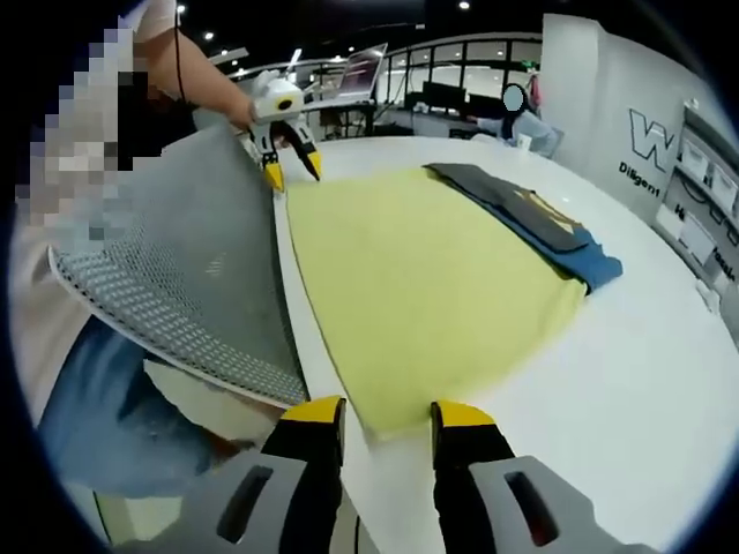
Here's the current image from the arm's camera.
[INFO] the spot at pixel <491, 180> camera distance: 0.399 m
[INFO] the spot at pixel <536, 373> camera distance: 0.139 m
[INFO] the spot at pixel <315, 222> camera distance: 0.267 m
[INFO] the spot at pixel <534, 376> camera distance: 0.137 m
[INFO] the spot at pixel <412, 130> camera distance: 2.329 m
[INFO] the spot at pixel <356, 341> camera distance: 0.157 m
